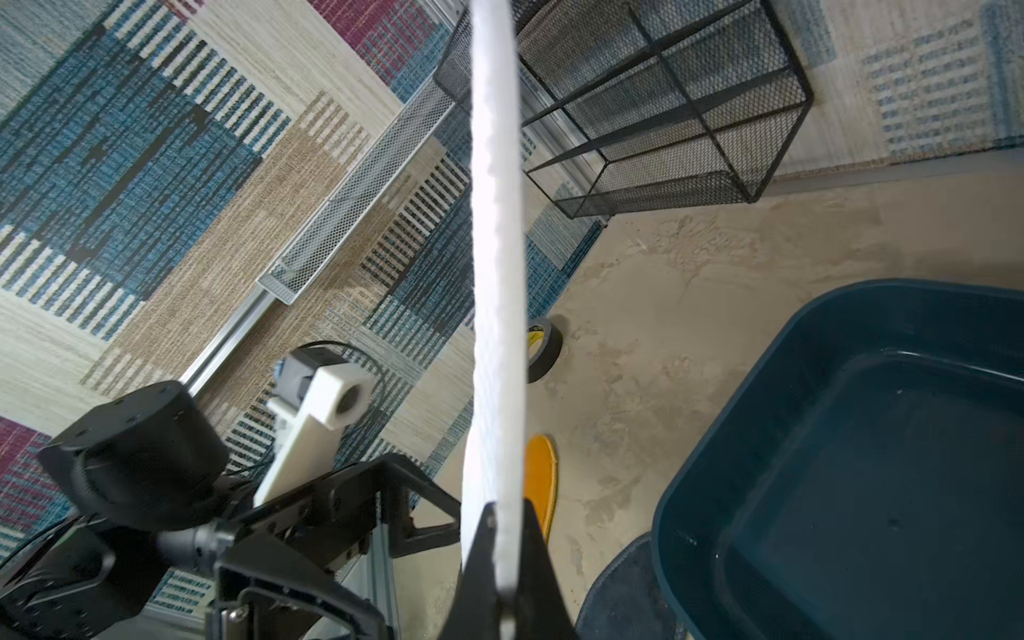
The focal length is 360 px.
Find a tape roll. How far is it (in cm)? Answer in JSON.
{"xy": [542, 334], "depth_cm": 60.3}
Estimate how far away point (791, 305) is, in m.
0.344
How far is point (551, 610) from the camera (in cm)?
6.1
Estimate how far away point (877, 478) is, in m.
0.235
